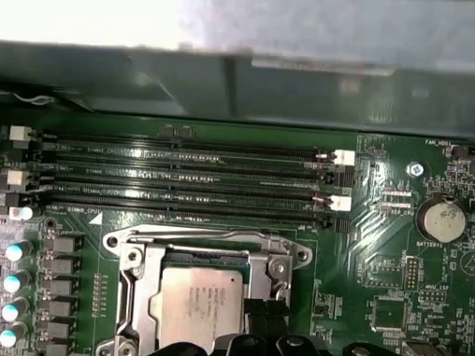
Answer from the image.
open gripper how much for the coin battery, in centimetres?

about 2.3 centimeters

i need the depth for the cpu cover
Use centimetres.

about 17.7 centimeters

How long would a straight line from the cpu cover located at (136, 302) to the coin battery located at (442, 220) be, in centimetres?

about 15.2 centimeters

